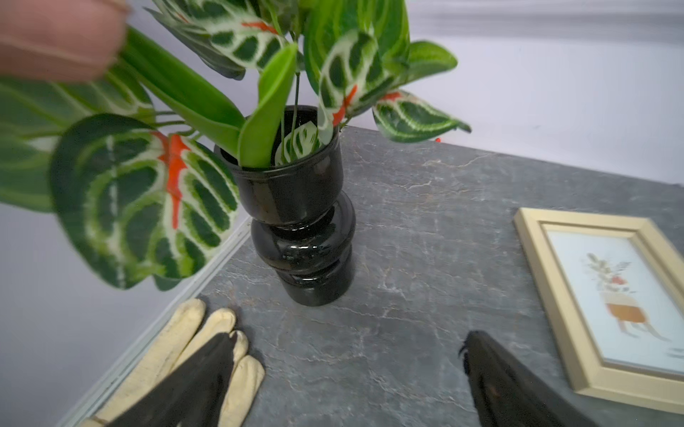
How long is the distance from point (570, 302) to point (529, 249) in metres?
0.07

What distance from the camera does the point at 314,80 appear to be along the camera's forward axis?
0.12 metres

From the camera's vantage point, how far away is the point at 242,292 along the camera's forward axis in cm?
29.6

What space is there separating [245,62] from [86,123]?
0.06 m

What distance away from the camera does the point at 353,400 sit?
0.21 metres

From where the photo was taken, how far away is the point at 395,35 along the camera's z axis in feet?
0.34

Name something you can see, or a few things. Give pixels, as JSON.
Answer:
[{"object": "black vase", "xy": [299, 228]}]

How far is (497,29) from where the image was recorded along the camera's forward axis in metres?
0.36

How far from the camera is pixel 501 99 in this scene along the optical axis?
40.9 cm

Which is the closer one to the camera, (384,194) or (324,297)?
(324,297)

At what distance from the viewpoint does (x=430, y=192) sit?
0.38 m

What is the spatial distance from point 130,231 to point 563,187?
498 mm

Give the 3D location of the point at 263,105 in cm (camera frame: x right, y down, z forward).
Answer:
(-3.3, -4.0, 9.9)

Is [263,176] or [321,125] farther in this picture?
[263,176]

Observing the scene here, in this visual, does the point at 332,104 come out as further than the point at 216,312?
No

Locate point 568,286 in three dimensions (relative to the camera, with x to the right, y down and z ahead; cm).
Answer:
(23.3, 7.5, 24.8)

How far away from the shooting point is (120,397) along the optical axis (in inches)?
8.92

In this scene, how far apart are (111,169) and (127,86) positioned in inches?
1.44
